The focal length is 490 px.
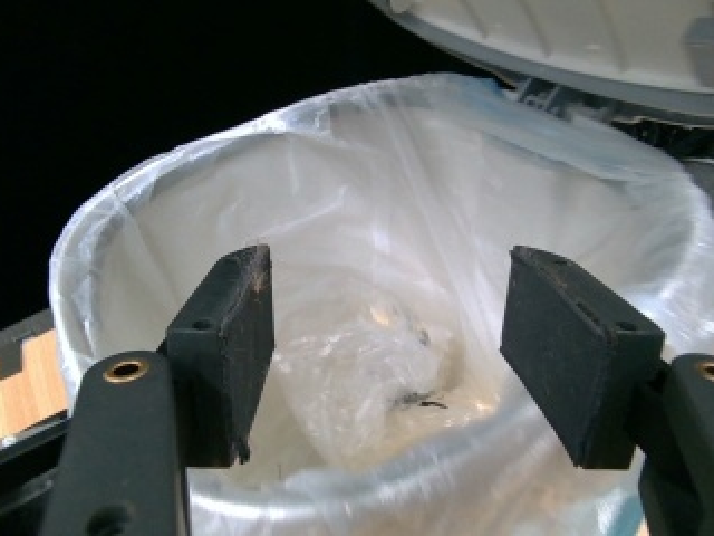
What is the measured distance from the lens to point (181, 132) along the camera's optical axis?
45.50 inches

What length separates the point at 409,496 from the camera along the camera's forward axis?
0.10 metres

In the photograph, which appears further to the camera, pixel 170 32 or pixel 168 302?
pixel 170 32

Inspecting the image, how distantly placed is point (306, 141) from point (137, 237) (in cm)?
9.4

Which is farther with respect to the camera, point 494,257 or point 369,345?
point 369,345

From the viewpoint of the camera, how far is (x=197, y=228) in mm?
236

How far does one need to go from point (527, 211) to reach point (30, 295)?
1.34m

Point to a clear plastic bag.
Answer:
(592, 190)

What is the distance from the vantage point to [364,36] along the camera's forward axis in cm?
123.8

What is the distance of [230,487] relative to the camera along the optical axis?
0.10 metres

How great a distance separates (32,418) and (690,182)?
0.50 meters

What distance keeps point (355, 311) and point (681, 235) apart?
206 millimetres

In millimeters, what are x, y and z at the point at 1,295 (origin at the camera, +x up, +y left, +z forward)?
(-69, 880, 1176)

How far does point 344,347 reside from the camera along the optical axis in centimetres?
32.0

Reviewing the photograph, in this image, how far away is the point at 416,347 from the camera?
32.0cm

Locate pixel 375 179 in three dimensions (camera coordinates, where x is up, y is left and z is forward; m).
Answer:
(0.049, -0.010, 0.270)

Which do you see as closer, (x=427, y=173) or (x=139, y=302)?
(x=139, y=302)

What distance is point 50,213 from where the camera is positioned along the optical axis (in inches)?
43.92
